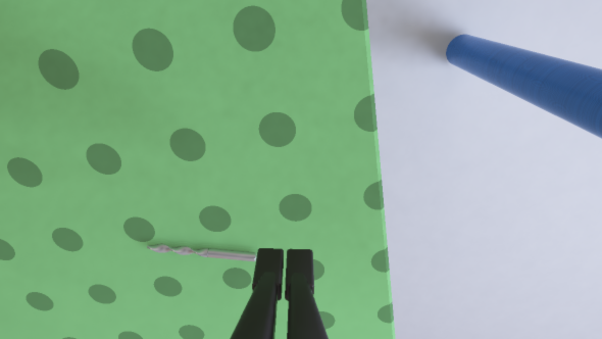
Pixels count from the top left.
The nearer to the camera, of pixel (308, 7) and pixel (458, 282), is pixel (308, 7).
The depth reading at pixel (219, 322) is 215 mm.
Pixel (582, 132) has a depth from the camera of 1108 mm.
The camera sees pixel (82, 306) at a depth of 212 mm.
